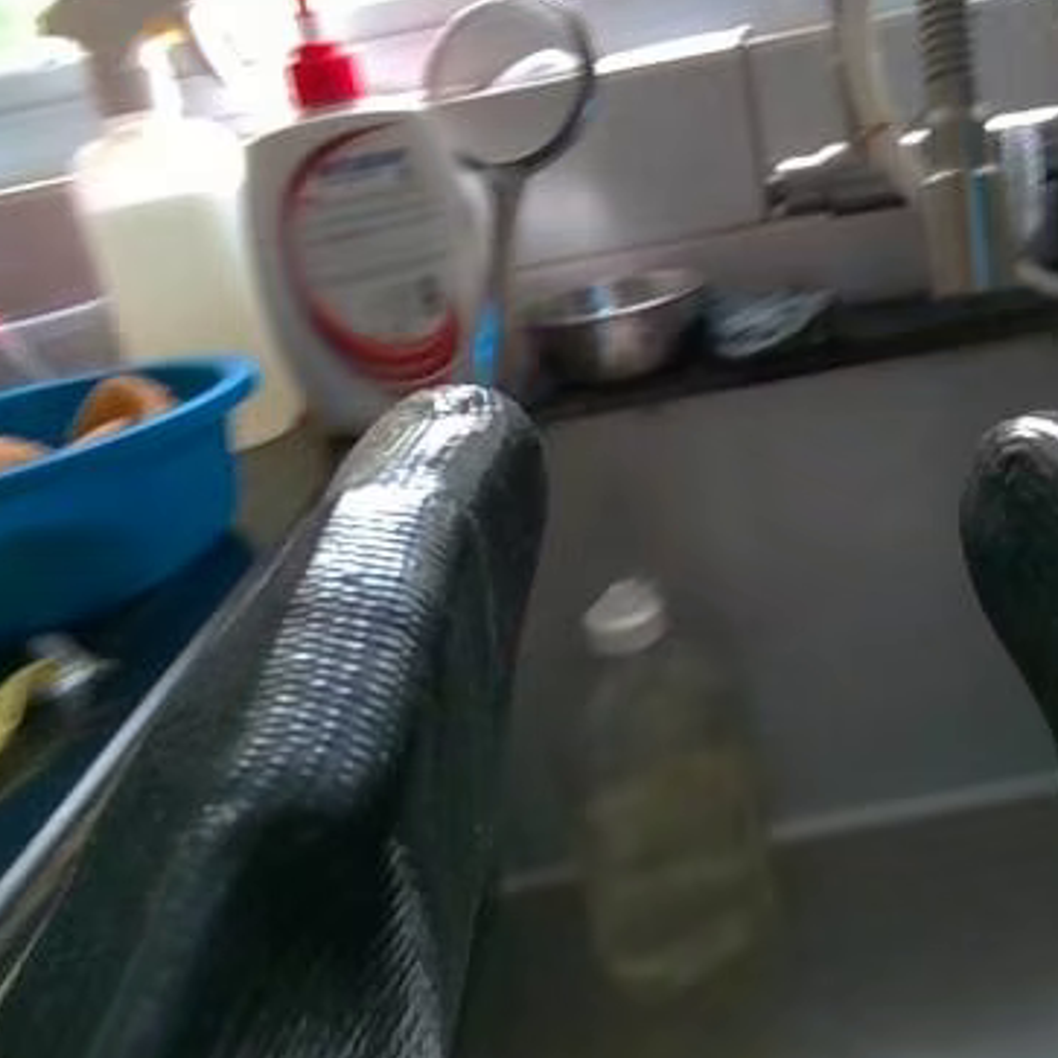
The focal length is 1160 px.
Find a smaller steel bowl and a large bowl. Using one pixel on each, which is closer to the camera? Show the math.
Smaller steel bowl: pixel (625, 327), depth ≈ 49.4 cm
Large bowl: pixel (16, 531), depth ≈ 31.9 cm
Depths: 31.9 < 49.4
Closer to the camera: large bowl
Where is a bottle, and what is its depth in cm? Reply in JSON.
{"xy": [674, 858], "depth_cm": 48.1}
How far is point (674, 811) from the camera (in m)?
0.478
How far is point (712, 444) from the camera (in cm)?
50.6
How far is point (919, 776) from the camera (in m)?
0.551
